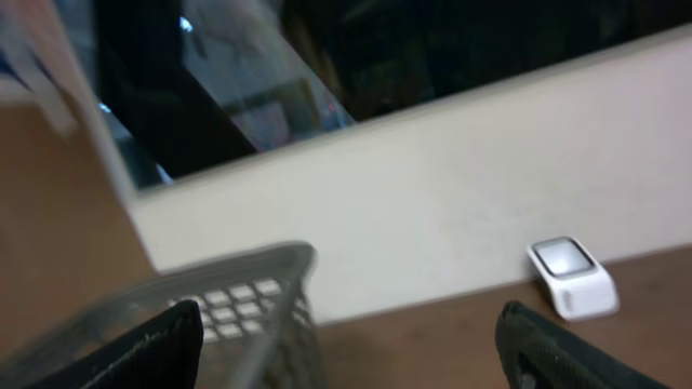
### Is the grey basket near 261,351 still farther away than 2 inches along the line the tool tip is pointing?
yep

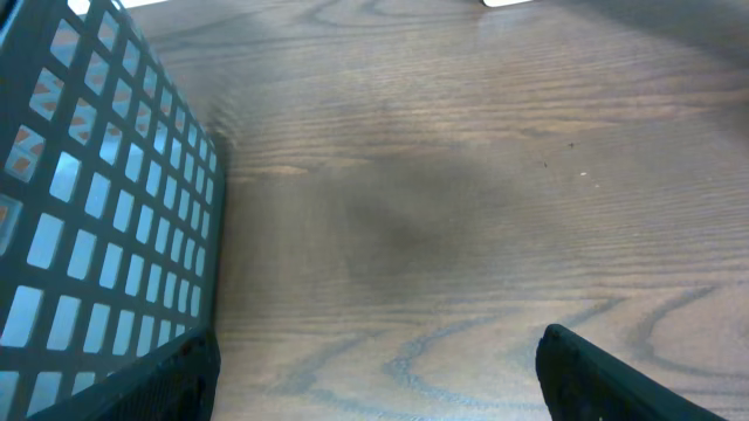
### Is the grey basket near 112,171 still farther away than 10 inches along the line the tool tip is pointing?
nope

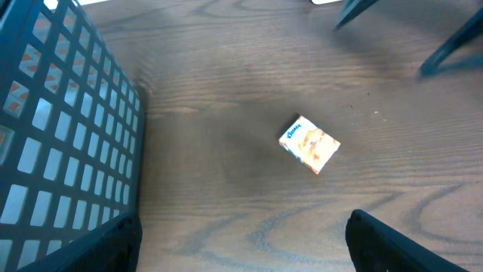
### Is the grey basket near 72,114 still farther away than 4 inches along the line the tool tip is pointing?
yep

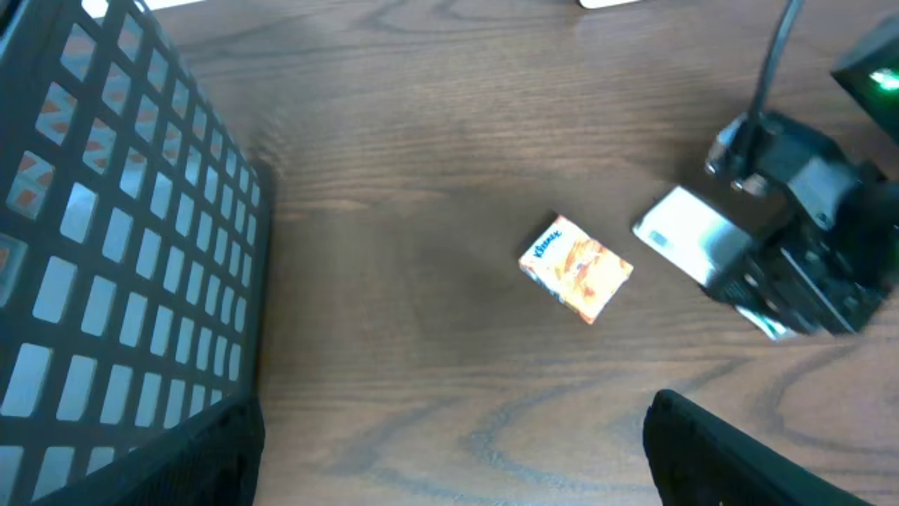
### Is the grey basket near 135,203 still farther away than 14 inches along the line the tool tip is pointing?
nope

